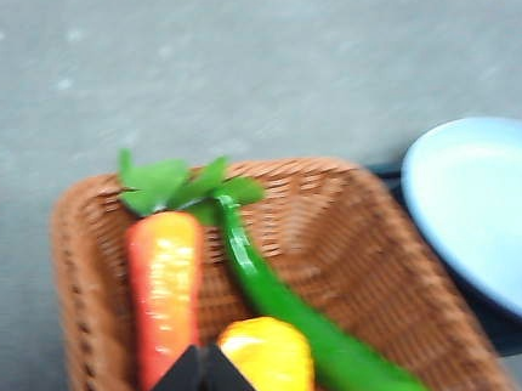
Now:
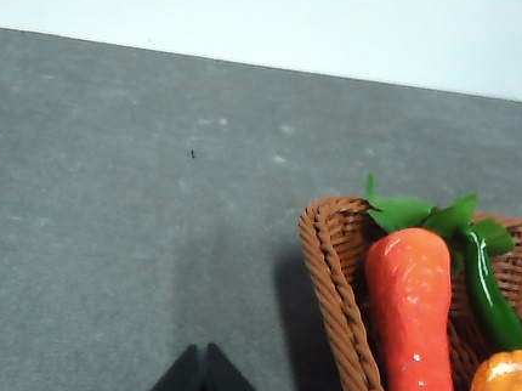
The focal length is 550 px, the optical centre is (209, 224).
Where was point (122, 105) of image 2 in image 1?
out of view
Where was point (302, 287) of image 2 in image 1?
hidden
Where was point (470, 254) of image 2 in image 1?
[221, 218]
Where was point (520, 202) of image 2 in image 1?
[309, 91]
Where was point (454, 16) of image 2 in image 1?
out of view
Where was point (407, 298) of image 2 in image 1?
[152, 294]
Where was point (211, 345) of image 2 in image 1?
out of view
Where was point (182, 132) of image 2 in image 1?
out of view
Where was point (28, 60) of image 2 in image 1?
out of view
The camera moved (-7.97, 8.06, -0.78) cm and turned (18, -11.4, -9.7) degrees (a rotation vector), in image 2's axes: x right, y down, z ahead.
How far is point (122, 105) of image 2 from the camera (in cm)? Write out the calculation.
Same point in image 1: out of view, so can't triangulate
Estimated depth ≈ 54.7 cm
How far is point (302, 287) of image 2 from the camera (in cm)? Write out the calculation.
Same point in image 1: hidden, so can't triangulate
Estimated depth ≈ 34.8 cm
